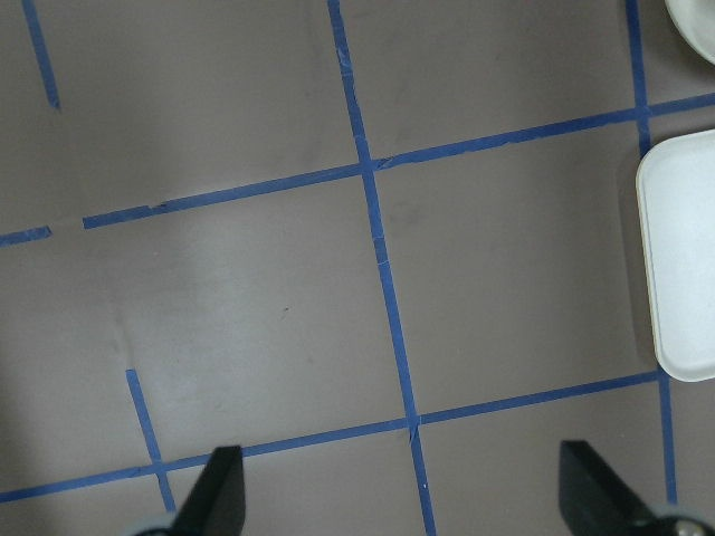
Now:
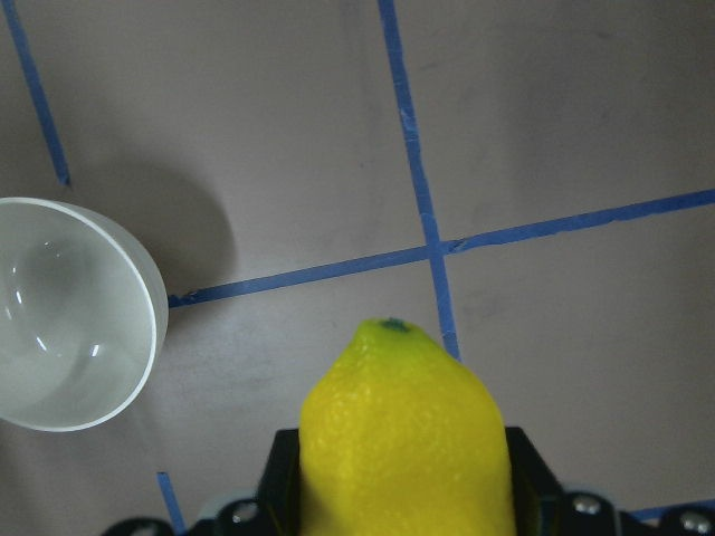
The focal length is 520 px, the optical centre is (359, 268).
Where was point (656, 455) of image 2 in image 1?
[550, 343]
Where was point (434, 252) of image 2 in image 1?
[365, 169]
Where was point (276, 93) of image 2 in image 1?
[237, 33]
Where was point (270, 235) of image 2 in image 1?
[230, 153]
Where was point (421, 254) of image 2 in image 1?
[355, 170]
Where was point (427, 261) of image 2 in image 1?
[360, 176]
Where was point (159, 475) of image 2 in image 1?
[127, 371]
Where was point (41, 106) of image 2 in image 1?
[37, 40]
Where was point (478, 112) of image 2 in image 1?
[399, 53]
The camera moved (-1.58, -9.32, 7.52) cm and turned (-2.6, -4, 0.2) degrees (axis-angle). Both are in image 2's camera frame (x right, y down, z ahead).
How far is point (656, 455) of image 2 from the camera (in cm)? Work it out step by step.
Match in image 1: (550, 343)
Lens distortion: small
With the camera's turn undone = (550, 343) rotated by (2.6, 4, -0.2) degrees = (591, 320)
Shift in y = 320 - 455 = -135 px
Pixels from centre = 320 - 268 = 52 px
Depth = (focal length * move down - pixels from centre * move ahead) / shift = (520 * (-9.32) - 52 * 7.52) / (-135) = (-4846.4 - 391.04) / (-135) = -5237.44 / (-135) = 38.8 cm
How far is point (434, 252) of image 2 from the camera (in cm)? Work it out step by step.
Match in image 1: (365, 169)
Lens distortion: small
With the camera's turn undone = (365, 169) rotated by (2.6, 4, -0.2) degrees = (401, 144)
Shift in y = 144 - 252 = -108 px
Pixels from centre = 144 - 268 = -124 px
Depth = (focal length * move down - pixels from centre * move ahead) / shift = (520 * (-9.32) - (-124) * 7.52) / (-108) = (-4846.4 - (-932.48)) / (-108) = -3913.92 / (-108) = 36.2 cm
